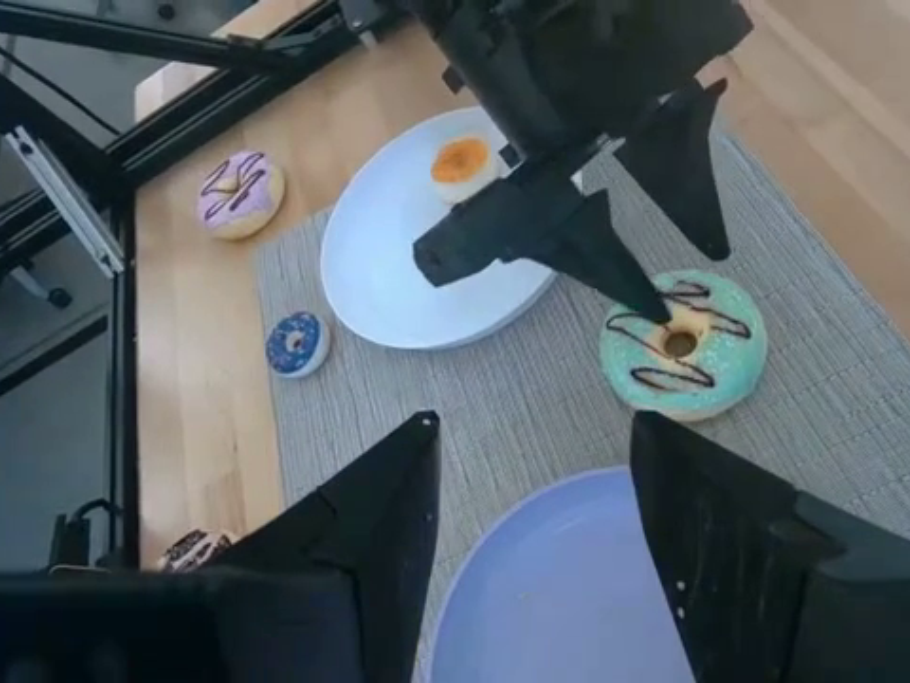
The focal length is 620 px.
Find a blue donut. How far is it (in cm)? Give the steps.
Pixel: (298, 340)
Edge pixels: (283, 374), (312, 314)
Apparent size = √((312 - 283)² + (374 - 314)²) = 67 px
True size ≈ 4.7 cm
Depth = focal length × true size / apparent size = 620 × 4.7 / 67 = 43.5 cm
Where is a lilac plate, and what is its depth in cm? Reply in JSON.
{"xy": [556, 617], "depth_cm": 30.6}
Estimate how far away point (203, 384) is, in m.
0.482
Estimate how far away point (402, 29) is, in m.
0.584
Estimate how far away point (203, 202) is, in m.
0.534
